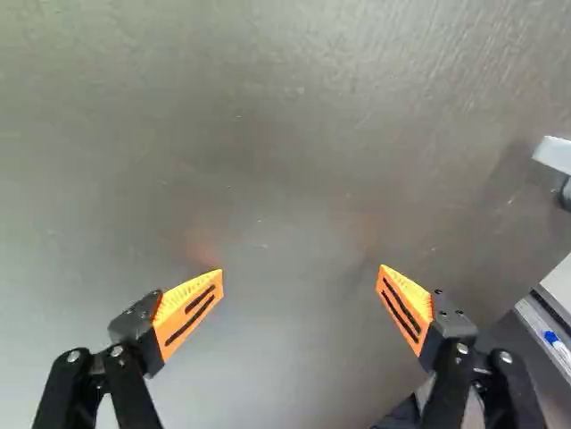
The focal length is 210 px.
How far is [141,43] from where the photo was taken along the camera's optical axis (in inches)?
3.59

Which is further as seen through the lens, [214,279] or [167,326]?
[214,279]

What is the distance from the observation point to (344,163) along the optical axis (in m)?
0.139

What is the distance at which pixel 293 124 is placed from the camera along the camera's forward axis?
12.3cm

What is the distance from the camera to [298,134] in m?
0.126

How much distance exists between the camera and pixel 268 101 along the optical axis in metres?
0.115

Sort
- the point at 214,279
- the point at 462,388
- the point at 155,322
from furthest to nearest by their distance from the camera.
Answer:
the point at 214,279 → the point at 155,322 → the point at 462,388

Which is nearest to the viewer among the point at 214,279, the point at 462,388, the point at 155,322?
the point at 462,388

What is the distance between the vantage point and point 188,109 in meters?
0.110

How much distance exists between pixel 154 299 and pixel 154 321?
1.1cm

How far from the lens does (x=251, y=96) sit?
0.112 meters

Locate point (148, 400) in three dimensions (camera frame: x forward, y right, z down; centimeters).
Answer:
(8.3, -5.7, 7.0)

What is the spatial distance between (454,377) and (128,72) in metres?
0.200

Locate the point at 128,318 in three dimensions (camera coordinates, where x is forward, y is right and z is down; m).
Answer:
(0.105, -0.082, 0.047)

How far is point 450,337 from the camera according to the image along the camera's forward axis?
0.354ft

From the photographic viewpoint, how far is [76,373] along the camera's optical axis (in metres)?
0.088

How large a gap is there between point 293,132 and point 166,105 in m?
0.067

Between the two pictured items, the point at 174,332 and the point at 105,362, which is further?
the point at 174,332

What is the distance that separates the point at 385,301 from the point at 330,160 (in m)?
0.121

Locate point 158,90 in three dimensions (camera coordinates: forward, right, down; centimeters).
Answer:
(10.1, -6.5, -6.4)

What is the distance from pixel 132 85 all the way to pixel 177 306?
116 millimetres

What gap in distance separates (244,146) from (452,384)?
153 mm

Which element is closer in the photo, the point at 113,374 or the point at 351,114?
the point at 113,374
